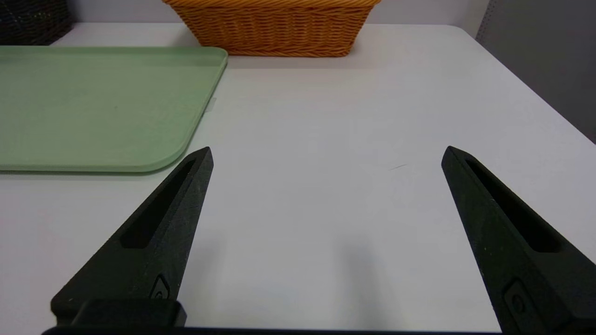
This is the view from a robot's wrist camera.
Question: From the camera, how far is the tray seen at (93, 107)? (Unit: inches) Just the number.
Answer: 13.4

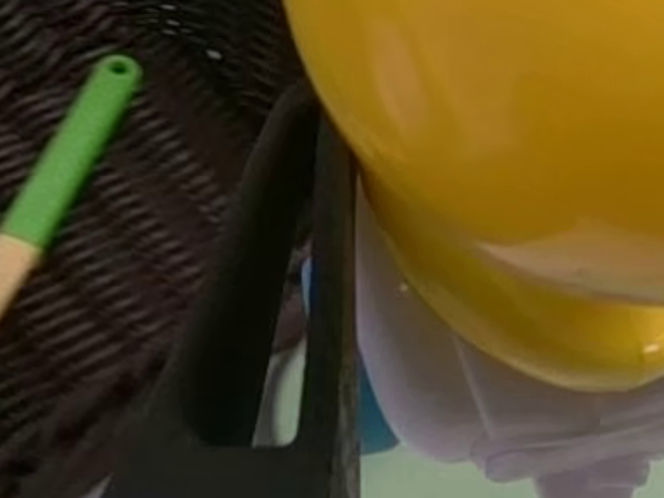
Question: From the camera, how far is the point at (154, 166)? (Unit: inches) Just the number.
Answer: 14.9

